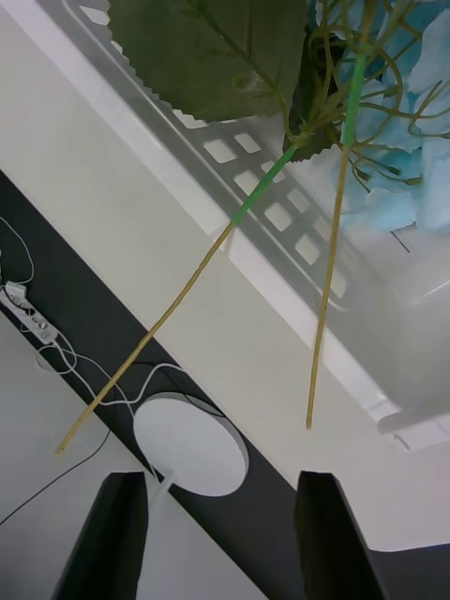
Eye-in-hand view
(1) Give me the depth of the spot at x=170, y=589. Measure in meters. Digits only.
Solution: 1.554
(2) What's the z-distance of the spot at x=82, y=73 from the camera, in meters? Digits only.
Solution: 0.180
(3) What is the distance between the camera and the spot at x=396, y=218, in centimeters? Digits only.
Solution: 22.8
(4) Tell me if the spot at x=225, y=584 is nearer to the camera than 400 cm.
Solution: Yes
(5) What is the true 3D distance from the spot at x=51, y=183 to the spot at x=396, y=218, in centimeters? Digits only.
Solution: 33.6
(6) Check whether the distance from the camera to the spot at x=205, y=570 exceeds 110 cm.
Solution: Yes
